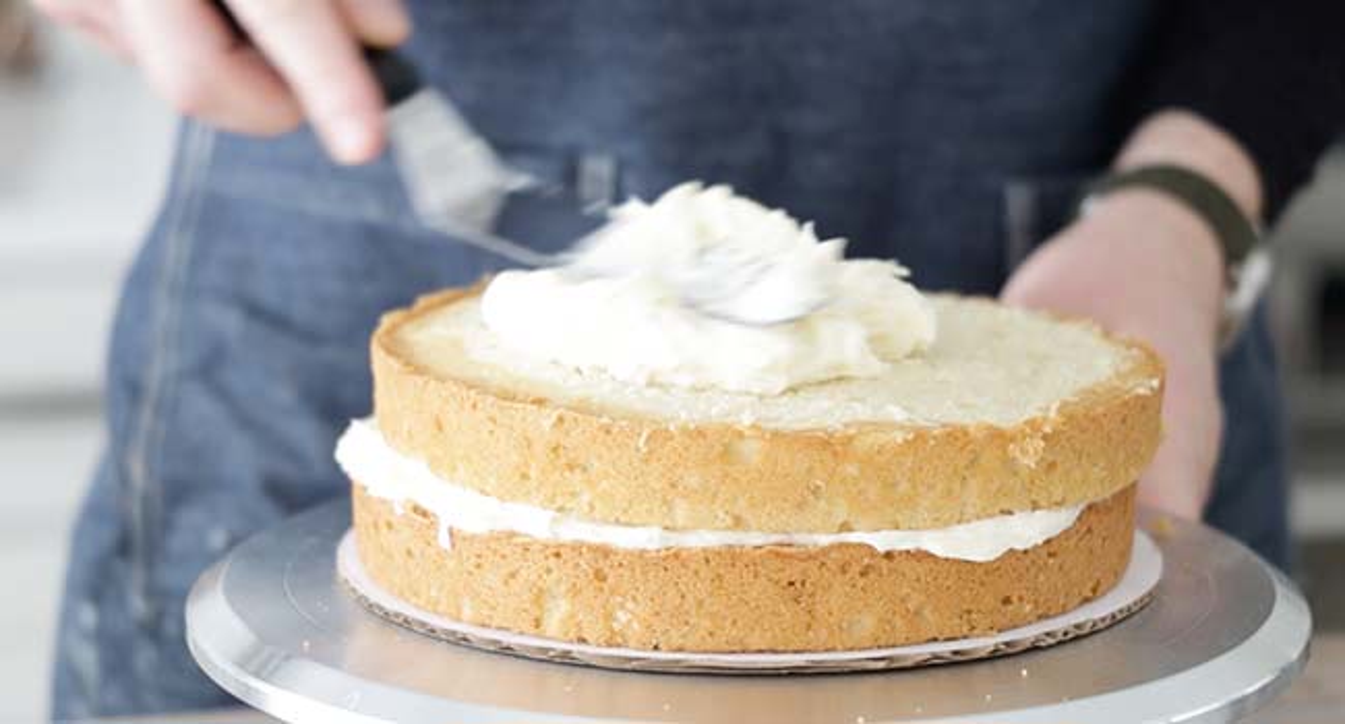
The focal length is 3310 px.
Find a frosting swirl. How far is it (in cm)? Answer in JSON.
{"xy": [710, 298], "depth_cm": 88.2}
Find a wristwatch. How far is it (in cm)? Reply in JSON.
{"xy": [1219, 220], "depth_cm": 114.5}
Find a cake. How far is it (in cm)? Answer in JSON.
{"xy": [748, 460], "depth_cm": 82.1}
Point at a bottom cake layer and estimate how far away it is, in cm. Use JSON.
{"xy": [737, 584], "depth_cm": 83.4}
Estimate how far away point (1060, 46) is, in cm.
121.4
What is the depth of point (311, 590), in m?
0.88
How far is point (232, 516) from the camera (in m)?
1.23
